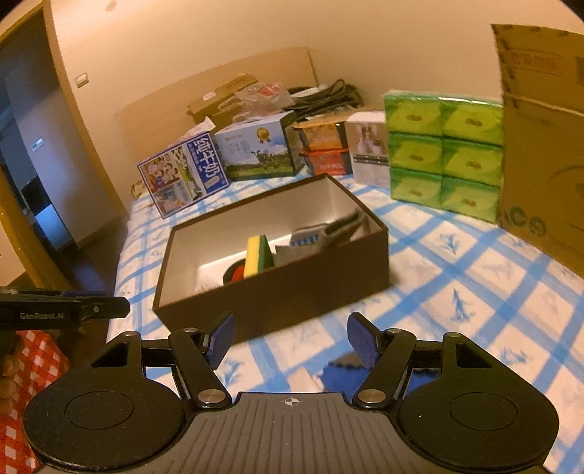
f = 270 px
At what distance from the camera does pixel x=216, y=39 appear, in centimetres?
Looks like 129 centimetres.

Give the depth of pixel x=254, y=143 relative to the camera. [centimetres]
I'd say 86 centimetres.

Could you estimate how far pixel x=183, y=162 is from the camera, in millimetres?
That's 858 millimetres.

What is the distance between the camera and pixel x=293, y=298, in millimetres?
About 376 millimetres.

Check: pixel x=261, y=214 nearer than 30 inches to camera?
yes

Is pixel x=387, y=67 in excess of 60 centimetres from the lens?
yes

